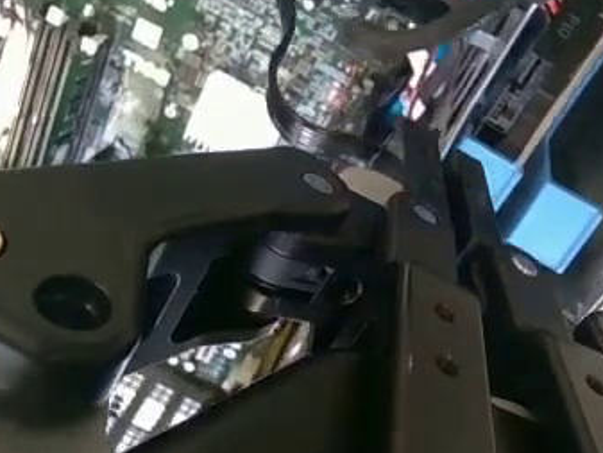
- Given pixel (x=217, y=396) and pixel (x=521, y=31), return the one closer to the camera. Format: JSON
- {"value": "pixel (x=521, y=31)"}
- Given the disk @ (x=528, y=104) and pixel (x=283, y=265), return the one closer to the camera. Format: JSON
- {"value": "pixel (x=283, y=265)"}
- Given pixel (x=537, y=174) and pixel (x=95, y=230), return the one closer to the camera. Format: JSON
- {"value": "pixel (x=95, y=230)"}
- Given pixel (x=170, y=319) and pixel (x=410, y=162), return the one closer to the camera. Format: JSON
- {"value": "pixel (x=170, y=319)"}
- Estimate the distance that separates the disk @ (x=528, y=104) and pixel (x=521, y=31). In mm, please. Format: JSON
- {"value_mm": 22}
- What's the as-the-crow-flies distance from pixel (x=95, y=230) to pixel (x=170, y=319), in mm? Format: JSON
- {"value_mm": 20}
